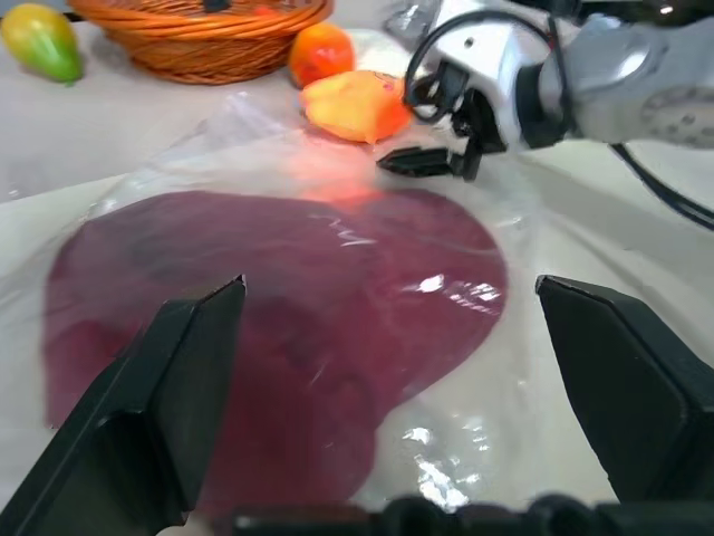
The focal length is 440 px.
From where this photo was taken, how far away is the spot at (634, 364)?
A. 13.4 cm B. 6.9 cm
B

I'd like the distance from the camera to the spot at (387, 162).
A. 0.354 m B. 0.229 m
A

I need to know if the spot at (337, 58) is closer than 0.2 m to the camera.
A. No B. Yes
A

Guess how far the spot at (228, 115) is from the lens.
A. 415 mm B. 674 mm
A

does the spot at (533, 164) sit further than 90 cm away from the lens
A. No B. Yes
A

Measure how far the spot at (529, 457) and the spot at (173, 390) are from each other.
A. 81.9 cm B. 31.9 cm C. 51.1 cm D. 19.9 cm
D

